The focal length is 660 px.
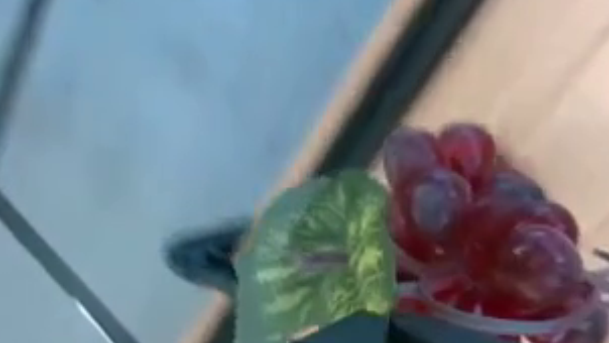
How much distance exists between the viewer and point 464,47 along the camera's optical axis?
0.298 m

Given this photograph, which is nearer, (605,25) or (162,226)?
(605,25)

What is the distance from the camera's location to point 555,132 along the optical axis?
28.0 cm

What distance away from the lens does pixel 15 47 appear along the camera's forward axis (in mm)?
1718

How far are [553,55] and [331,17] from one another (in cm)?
95.3

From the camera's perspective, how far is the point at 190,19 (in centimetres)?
138.9

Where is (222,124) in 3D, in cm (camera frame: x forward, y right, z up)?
(136.9, -16.7, 9.5)

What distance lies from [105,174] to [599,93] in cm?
143.6

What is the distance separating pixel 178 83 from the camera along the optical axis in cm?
142.4

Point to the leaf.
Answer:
(315, 259)

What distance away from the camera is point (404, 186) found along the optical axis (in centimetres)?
16.1

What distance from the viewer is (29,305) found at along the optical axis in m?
1.807

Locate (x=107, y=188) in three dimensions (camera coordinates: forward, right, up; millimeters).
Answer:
(1578, -468, -44)

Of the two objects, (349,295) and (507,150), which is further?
(507,150)

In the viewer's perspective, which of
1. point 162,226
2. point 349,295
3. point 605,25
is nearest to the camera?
point 349,295

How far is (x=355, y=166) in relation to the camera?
31.9cm

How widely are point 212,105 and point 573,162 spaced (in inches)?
45.21

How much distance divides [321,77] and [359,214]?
1102mm
